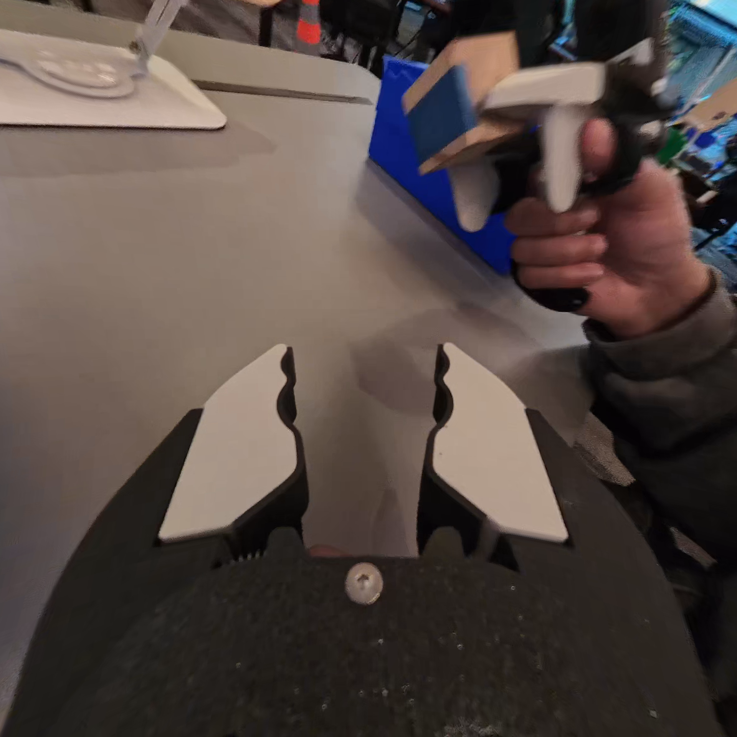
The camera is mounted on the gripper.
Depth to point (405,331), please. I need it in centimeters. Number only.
27.1
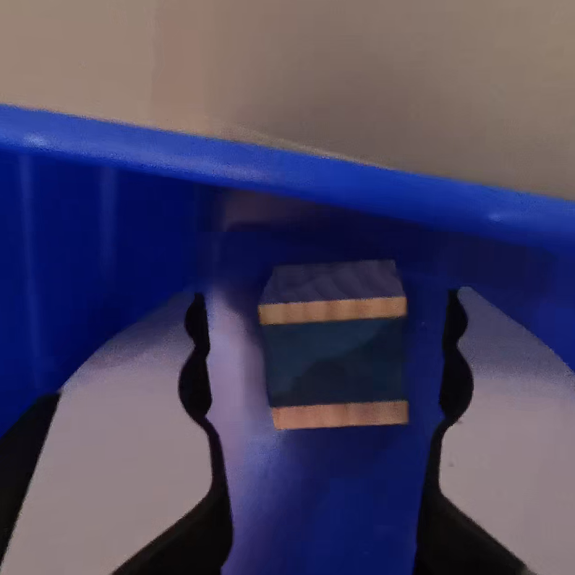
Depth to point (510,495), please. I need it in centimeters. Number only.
6.6
